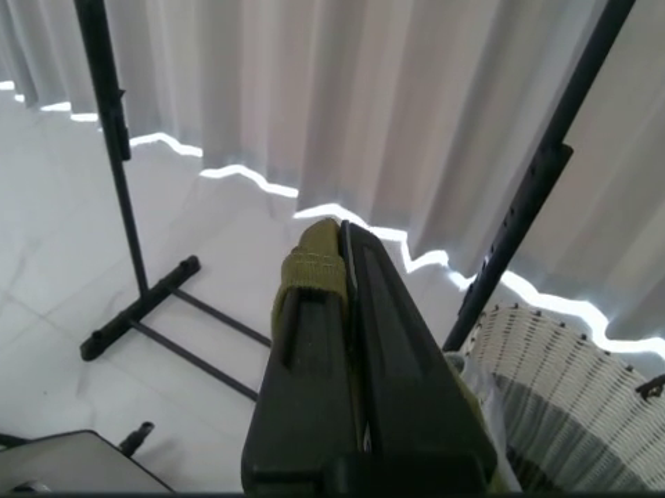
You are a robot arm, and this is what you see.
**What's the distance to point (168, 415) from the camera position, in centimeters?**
93.4 cm.

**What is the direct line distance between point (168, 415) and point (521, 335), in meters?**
0.719 m.

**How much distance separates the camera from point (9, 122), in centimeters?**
169.6 cm.

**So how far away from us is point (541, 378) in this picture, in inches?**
30.0 in.

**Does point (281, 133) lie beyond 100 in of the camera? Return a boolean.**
False

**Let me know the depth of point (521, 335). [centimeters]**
76.1 cm.

